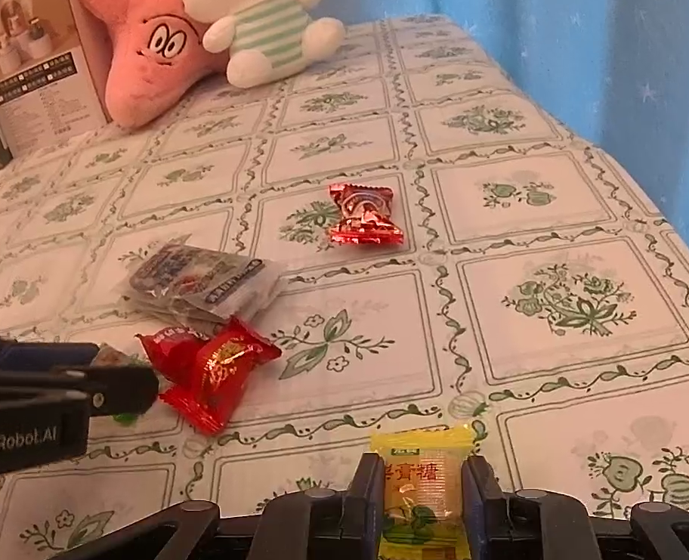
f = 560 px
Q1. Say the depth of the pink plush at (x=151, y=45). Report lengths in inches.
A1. 19.8

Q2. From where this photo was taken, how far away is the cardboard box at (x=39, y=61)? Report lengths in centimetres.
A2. 50.0

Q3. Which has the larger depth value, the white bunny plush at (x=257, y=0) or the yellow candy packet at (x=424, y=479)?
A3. white bunny plush

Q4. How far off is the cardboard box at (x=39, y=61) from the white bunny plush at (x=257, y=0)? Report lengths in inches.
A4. 9.6

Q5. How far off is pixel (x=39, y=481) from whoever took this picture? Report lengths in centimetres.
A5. 20.2

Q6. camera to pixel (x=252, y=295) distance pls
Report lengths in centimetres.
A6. 24.1

